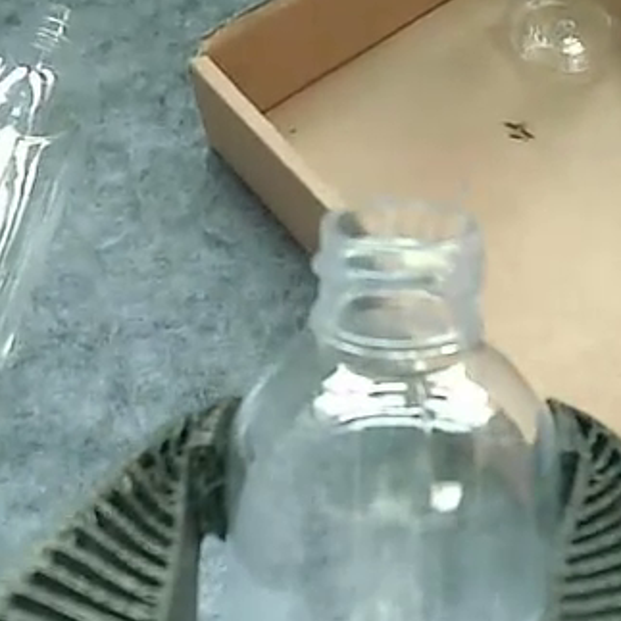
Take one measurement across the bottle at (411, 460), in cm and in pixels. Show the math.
True span ≈ 4.3 cm
Edges: (229, 460), (554, 460)
Apparent span = 554 − 229 = 325 px
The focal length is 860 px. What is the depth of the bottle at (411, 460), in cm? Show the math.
Distance = focal length × true span ÷ apparent span = 860 × 4.3 ÷ 325 = 11.4 cm
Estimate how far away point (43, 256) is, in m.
0.255
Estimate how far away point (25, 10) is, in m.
0.298
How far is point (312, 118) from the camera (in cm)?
28.1
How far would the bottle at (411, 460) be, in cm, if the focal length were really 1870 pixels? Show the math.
Distance = focal length × true span ÷ apparent span = 1870 × 4.3 ÷ 325 = 24.7 cm
